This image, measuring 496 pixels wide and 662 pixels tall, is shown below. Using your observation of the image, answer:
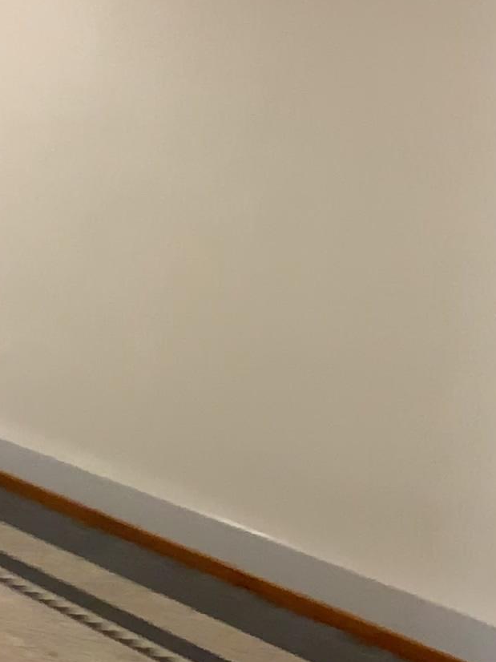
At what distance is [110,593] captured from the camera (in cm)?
438

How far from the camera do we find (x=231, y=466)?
15.5 ft

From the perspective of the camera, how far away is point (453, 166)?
3979 mm

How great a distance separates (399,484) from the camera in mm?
4191

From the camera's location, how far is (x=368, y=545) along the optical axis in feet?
14.1

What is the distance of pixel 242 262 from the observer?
183 inches

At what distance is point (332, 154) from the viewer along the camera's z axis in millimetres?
4323
